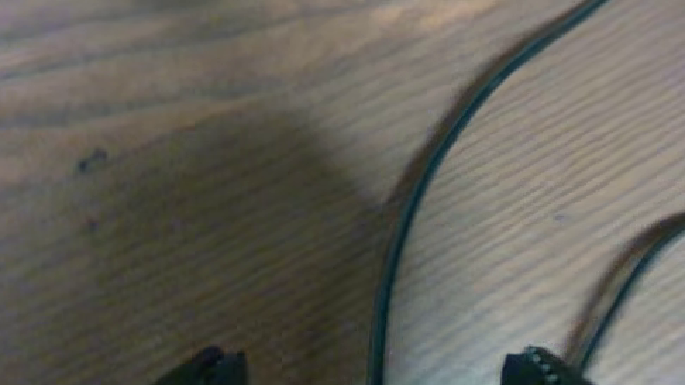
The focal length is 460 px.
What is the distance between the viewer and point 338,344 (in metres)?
0.134

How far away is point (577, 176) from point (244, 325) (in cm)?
12.2

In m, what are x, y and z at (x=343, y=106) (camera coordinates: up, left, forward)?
(0.028, -0.001, 0.152)

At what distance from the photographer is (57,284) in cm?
12.9

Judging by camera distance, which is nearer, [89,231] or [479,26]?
[89,231]

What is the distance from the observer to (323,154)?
147mm

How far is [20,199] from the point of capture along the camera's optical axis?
13.3 cm

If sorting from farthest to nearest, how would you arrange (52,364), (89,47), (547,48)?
(547,48) → (89,47) → (52,364)

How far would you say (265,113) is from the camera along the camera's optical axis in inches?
5.82

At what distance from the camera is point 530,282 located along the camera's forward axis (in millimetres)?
145

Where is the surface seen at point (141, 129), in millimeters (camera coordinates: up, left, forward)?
(19, 60, 142)

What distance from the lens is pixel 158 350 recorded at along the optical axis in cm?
12.8

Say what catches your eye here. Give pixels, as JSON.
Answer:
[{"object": "cable", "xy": [382, 309]}]

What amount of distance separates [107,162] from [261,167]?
0.144 feet

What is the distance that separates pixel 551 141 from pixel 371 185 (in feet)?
0.223

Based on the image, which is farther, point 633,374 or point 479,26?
point 479,26

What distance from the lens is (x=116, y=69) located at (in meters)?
0.145

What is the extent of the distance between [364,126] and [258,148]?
35 mm
